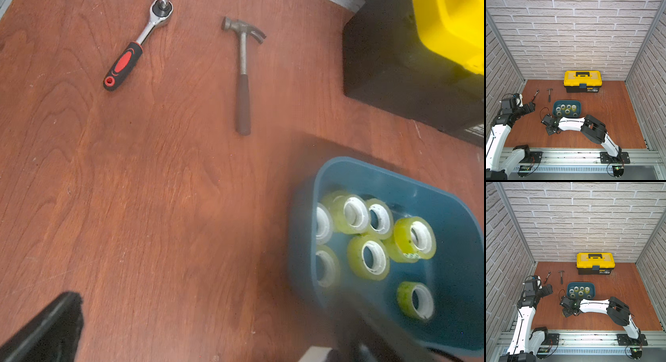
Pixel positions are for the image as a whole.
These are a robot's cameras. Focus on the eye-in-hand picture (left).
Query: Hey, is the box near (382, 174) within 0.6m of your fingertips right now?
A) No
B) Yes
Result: B) Yes
